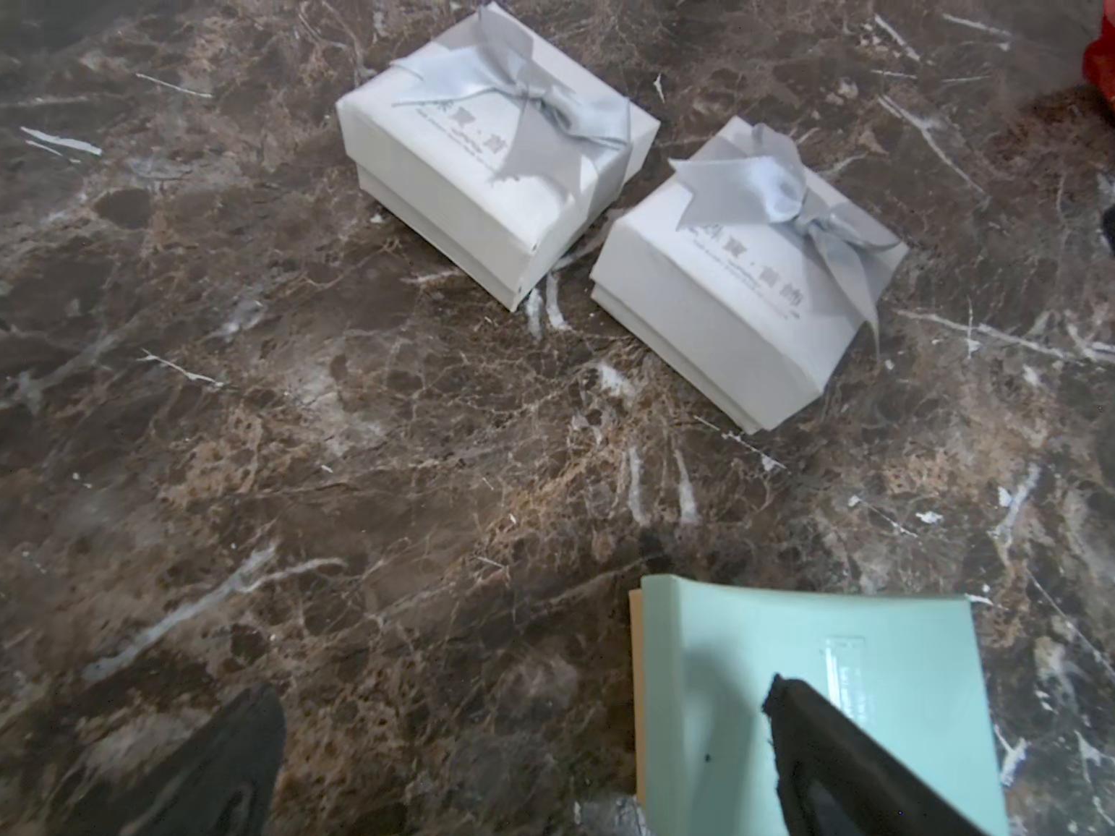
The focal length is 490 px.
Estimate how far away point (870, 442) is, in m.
0.176
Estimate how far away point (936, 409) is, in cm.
18.7
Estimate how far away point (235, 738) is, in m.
0.080
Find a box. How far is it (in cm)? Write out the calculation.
Pixel: (729, 296)
Opposite edges: (632, 209), (827, 380)
Size in pixels = √((827 − 632)² + (380 − 209)²) = 259 px
Physical size ≈ 7.2 cm
Distance = focal length × physical size ÷ size in pixels = 490 × 7.2 ÷ 259 = 13.6 cm
